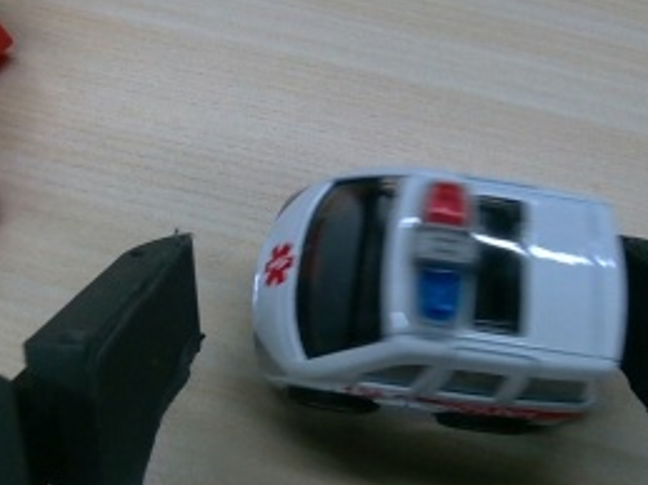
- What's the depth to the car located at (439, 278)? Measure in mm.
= 76
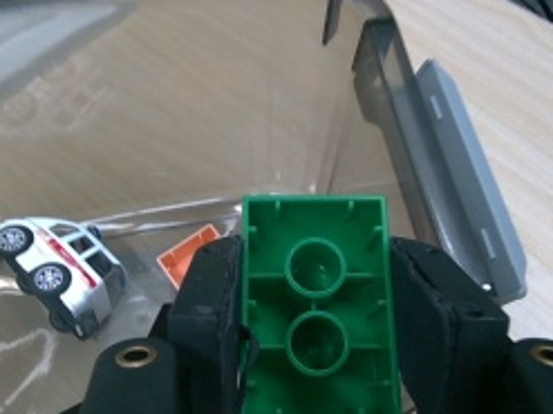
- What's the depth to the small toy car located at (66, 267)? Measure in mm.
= 216
